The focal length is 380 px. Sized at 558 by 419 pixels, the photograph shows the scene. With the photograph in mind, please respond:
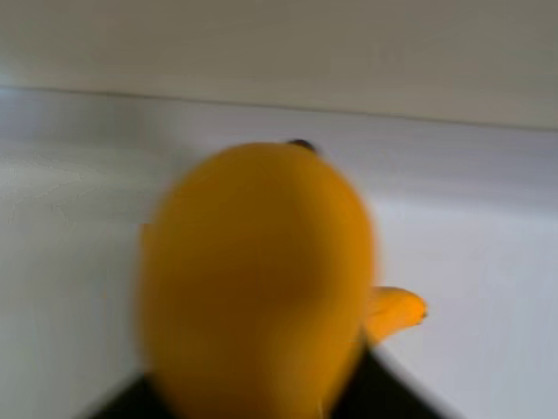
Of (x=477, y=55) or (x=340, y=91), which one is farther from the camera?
(x=340, y=91)

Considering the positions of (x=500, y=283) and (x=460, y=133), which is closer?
(x=500, y=283)

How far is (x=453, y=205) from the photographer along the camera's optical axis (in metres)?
0.205

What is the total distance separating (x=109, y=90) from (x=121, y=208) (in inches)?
3.56

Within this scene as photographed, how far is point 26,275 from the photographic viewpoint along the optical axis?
0.183 m

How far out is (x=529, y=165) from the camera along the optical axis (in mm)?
218

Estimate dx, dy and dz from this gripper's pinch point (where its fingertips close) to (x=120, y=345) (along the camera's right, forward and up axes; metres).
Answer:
(-0.065, 0.071, -0.027)

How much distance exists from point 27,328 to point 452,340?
0.646ft

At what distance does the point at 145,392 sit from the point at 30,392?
0.439 feet

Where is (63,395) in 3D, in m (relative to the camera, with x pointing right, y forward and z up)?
(-0.095, 0.157, -0.082)

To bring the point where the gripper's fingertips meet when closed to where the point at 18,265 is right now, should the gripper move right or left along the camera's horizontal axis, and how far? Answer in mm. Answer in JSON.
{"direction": "left", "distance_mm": 128}

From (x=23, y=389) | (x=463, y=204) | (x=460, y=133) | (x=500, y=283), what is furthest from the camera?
(x=460, y=133)

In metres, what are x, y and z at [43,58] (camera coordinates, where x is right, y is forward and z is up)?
(-0.147, 0.222, 0.094)

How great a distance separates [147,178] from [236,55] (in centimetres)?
8.5

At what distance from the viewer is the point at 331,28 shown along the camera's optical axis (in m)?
0.187

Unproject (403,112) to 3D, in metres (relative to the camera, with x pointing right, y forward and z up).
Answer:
(0.074, 0.231, 0.058)

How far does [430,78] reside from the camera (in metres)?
0.208

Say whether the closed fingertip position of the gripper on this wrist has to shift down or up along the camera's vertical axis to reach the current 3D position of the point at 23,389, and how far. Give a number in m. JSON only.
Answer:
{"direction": "down", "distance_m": 0.044}

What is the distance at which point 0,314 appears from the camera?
0.173m

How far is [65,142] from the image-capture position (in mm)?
222

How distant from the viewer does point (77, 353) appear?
6.51 inches

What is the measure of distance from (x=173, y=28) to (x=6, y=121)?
13.3 cm

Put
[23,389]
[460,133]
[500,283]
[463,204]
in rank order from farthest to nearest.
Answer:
[460,133] → [463,204] → [500,283] → [23,389]

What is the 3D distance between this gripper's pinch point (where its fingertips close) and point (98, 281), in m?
0.119

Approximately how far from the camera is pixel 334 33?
0.189 meters

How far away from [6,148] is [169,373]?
0.227m

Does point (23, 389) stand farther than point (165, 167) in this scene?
No
